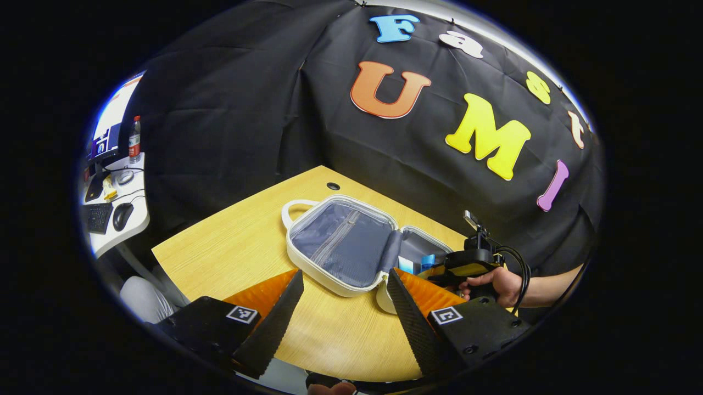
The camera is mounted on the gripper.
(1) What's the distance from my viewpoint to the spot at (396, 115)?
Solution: Looks like 582 mm.
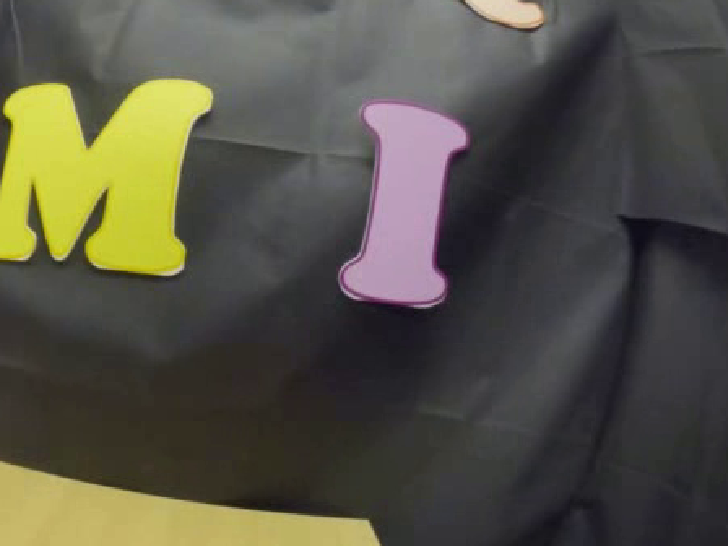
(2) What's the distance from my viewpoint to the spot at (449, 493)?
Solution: Looks like 856 mm.
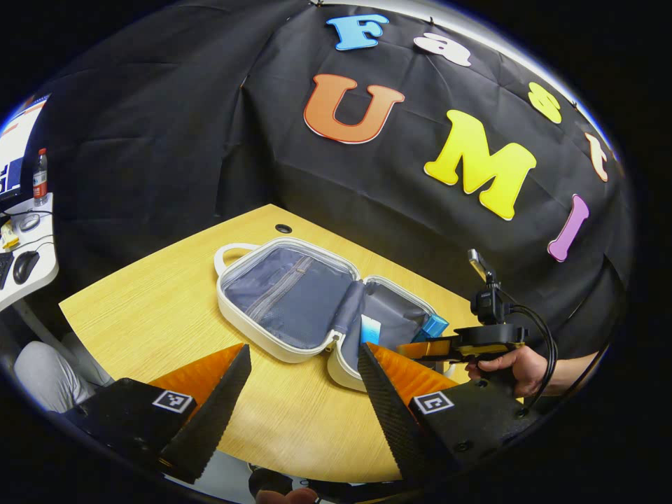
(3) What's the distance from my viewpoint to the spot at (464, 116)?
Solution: Looks like 468 mm.
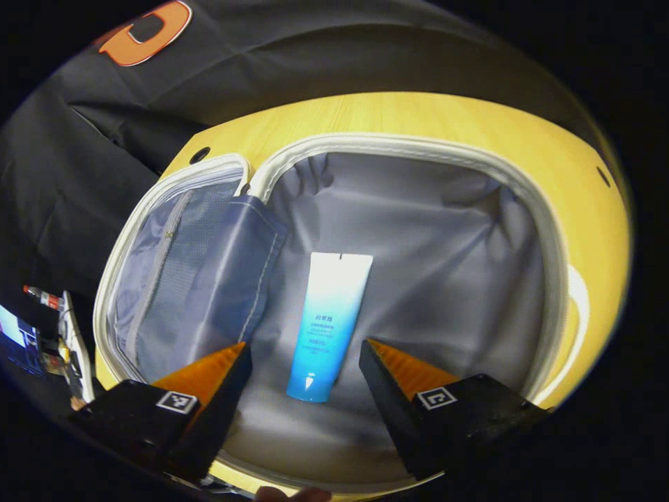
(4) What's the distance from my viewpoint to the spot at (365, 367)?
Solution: Looks like 121 mm.
